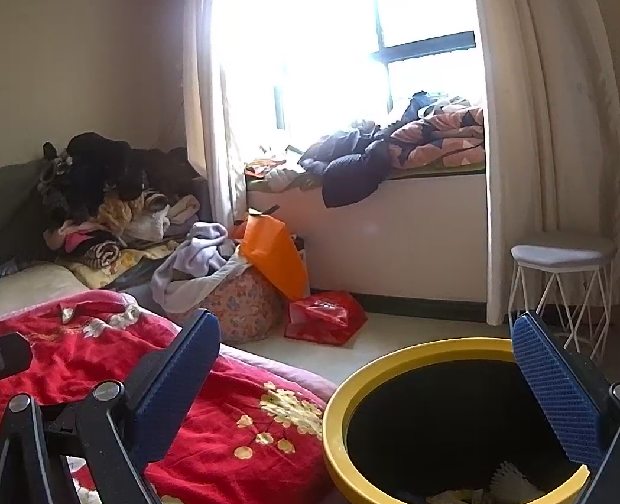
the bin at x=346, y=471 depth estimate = 0.8 feet
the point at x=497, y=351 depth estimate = 1.2 feet
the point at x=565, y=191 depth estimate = 3.3 feet
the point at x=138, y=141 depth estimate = 8.4 feet
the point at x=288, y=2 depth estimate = 7.8 feet
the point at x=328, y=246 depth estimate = 5.9 feet
